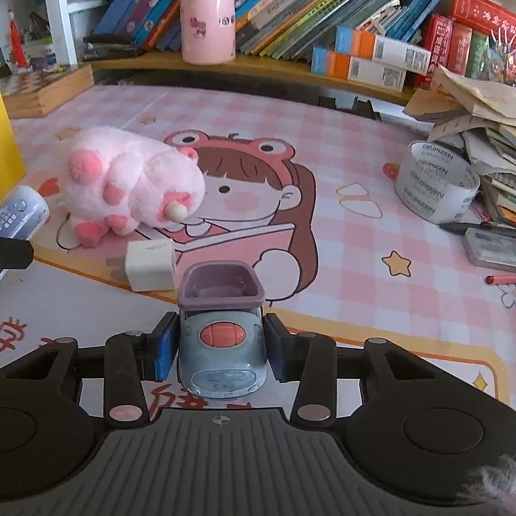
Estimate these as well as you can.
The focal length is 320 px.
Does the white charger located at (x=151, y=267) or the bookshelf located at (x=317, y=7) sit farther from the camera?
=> the bookshelf
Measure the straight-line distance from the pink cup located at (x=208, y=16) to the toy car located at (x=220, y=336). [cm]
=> about 44.5 centimeters
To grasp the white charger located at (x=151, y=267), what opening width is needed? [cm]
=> about 3.0 centimeters
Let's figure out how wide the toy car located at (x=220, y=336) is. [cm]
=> about 3.0 centimeters
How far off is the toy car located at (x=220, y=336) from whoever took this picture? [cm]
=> about 10.8 centimeters
